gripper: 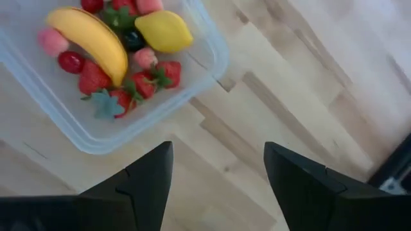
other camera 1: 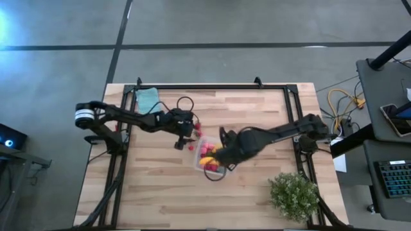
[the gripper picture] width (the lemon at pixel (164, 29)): 4.6 cm
